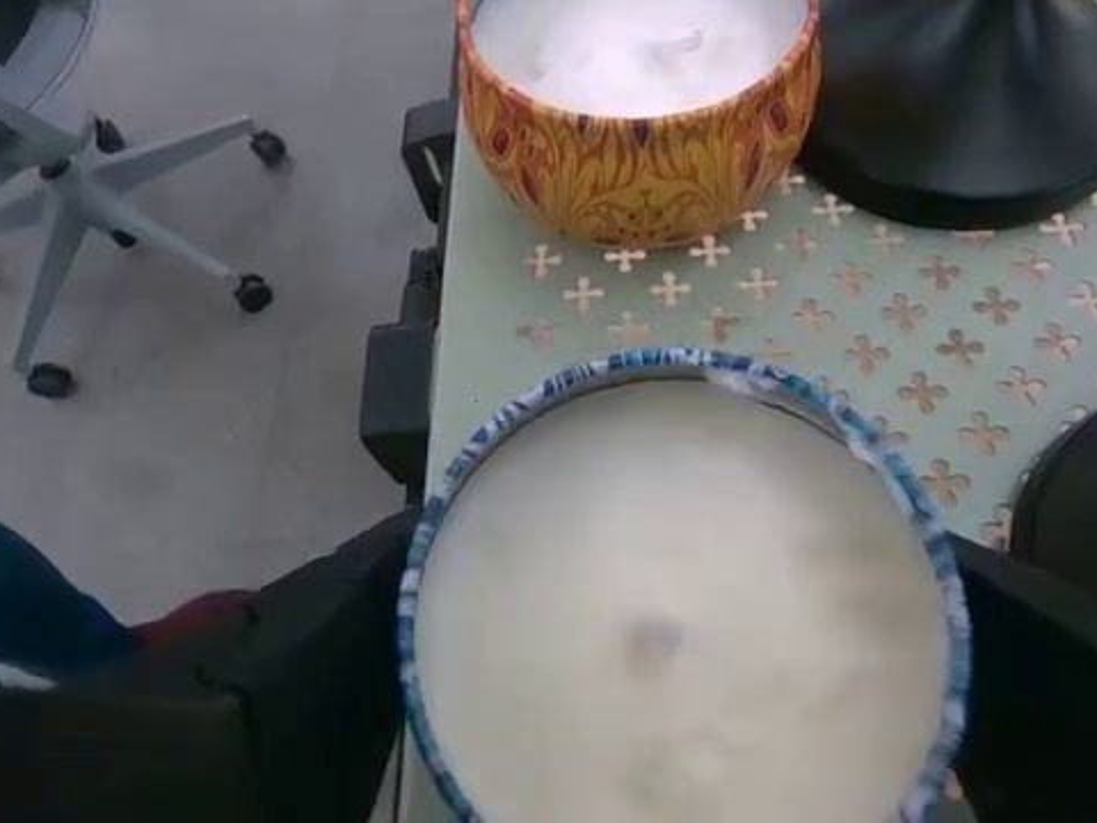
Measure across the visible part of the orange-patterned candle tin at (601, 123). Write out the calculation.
Real span ≈ 5.6 cm
Opposite edges: (467, 123), (807, 123)
Span in pixels = 807 − 467 = 340 px
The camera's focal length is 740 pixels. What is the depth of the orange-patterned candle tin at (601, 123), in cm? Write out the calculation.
Depth = focal length × real span ÷ span in pixels = 740 × 5.6 ÷ 340 = 12.2 cm
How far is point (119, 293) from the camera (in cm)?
142.1
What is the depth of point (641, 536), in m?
0.08
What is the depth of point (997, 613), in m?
0.08
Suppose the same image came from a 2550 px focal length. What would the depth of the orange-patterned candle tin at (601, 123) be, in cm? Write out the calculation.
Depth = focal length × real span ÷ span in pixels = 2550 × 5.6 ÷ 340 = 42.0 cm
